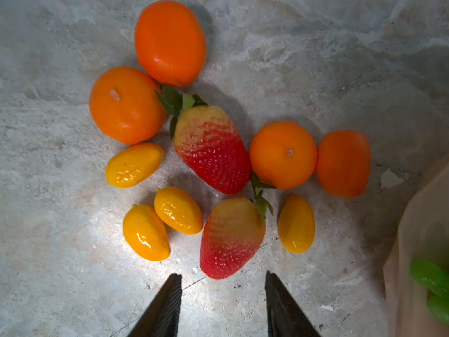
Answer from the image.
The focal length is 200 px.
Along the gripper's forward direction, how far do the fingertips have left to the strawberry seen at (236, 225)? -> Around 3.4 cm to go.
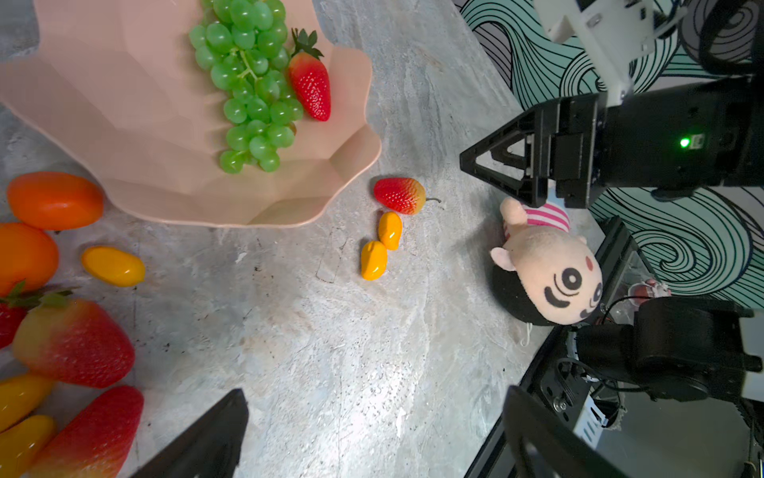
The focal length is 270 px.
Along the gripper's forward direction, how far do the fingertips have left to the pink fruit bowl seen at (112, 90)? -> Around 17.3 cm to go.
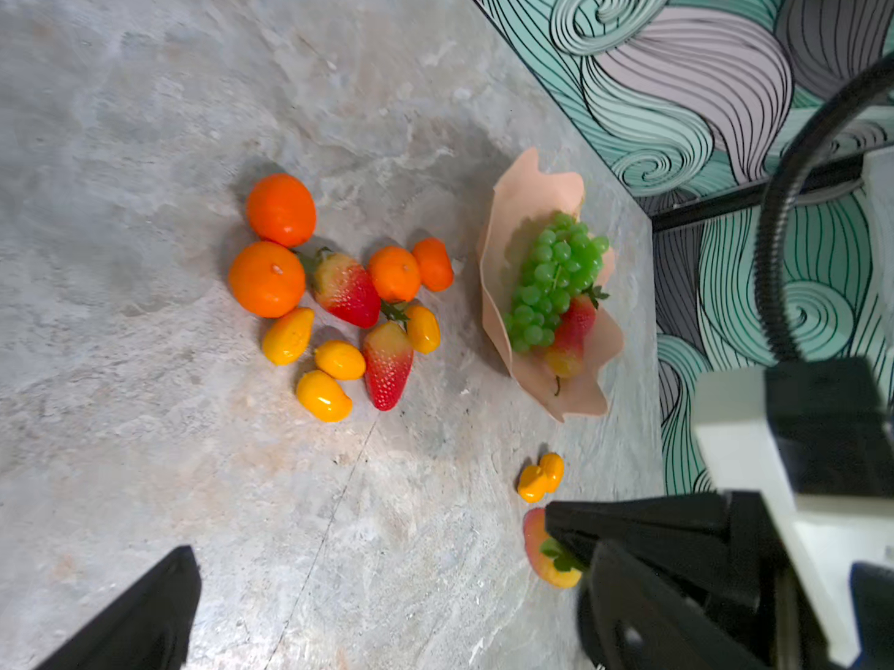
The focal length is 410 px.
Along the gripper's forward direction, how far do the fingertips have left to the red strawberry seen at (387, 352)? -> Around 19.3 cm to go.
